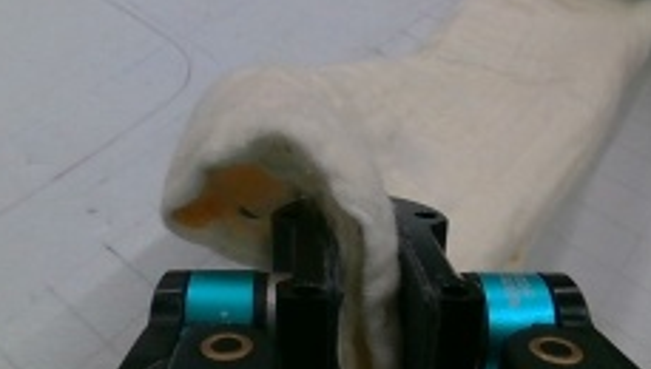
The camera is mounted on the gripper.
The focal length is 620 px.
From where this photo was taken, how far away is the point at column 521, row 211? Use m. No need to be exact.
0.19 meters.
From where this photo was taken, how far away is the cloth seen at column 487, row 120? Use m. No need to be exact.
0.21 meters.
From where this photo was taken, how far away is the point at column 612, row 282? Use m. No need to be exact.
0.19 meters.
